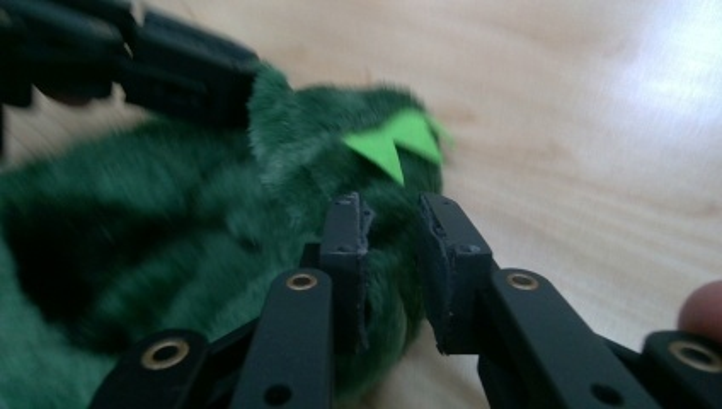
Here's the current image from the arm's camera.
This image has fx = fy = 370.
Find which of the spot at (x=571, y=34) and the spot at (x=675, y=273) lies farther from the camera. Reply in plain English. It's the spot at (x=571, y=34).
Please estimate how far the bright green tag at (x=397, y=140) lies from the spot at (x=675, y=273). A rough figure will do. Reply in plain English. I'd say 0.09 metres.
Depth to the spot at (x=286, y=123), please. A rough figure will do. Reply in plain English. 0.11 metres or so.
Could you figure out which of the bright green tag at (x=397, y=140) and the spot at (x=38, y=111) is farther away? Reply in plain English. The spot at (x=38, y=111) sits farther back.
